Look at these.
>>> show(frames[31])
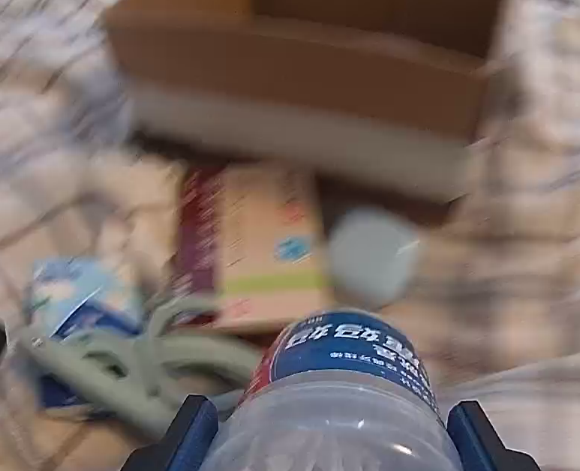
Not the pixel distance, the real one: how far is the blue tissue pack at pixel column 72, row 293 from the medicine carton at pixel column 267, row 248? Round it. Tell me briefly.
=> Around 4 in, point to point.
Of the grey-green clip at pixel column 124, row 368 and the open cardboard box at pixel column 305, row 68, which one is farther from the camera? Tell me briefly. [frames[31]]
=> Looks like the open cardboard box.
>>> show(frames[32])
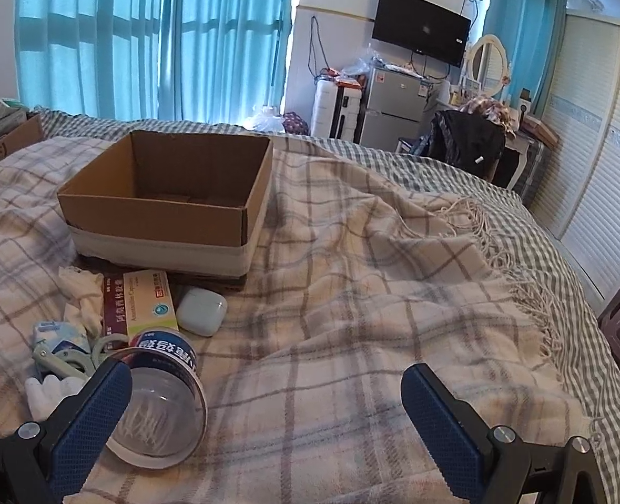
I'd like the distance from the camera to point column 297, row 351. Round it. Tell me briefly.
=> Approximately 10 in.
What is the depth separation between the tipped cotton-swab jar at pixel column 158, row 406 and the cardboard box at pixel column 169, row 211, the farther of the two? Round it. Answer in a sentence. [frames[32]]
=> It's 4 in deeper.
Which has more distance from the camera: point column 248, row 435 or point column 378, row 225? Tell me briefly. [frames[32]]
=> Farther: point column 378, row 225
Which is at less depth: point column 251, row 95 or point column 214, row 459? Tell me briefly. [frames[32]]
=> Closer: point column 214, row 459
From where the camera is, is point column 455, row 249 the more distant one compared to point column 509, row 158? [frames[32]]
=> No.
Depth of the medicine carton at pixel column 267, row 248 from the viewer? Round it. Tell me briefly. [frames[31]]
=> 9 in, roughly.
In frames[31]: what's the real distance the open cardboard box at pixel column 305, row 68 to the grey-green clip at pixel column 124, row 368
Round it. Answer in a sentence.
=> It's about 6 in.
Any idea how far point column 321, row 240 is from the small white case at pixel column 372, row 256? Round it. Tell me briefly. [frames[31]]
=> Best guess: 1 in.
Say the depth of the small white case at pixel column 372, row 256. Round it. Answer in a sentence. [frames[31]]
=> It's 9 in away.
